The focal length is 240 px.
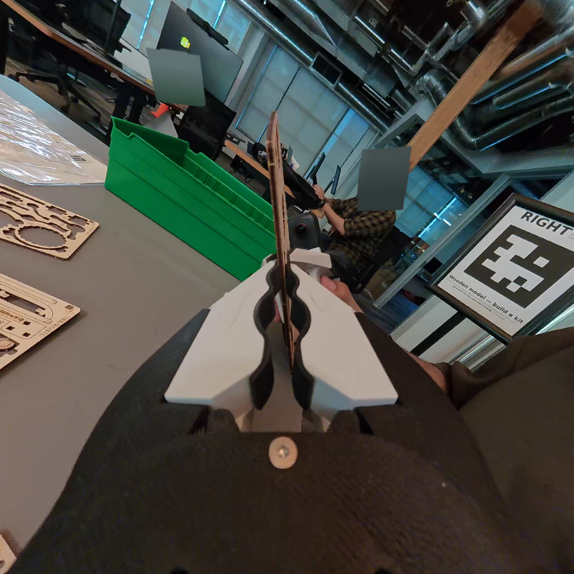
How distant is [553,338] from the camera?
31.2cm

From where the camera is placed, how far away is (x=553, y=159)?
2.531m

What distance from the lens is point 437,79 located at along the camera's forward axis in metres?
2.975

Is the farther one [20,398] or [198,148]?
[198,148]

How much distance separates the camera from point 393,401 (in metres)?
0.064

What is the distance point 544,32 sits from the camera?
200.9 centimetres

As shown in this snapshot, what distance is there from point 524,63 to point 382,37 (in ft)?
7.504

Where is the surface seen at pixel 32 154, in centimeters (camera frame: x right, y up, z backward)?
(-35.4, 18.4, -33.7)

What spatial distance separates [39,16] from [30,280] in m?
2.352

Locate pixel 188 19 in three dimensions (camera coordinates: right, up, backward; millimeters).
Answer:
(-1770, 4819, -4382)

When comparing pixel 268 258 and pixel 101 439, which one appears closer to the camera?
pixel 101 439

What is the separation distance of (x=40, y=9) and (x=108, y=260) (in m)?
2.390

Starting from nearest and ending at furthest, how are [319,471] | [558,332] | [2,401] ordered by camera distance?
[319,471]
[2,401]
[558,332]

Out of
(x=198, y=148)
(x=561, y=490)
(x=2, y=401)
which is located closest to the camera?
(x=2, y=401)

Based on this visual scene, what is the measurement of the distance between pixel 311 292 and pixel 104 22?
3361 mm

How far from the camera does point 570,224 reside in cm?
54.0

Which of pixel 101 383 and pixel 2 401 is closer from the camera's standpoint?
pixel 2 401

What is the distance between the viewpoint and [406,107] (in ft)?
13.936

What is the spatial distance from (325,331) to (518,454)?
282 millimetres

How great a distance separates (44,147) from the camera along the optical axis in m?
0.366

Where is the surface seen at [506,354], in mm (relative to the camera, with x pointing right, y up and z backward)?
(313, -97, -346)

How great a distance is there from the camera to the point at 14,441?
13.1cm

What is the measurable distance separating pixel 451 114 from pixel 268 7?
4.852 meters
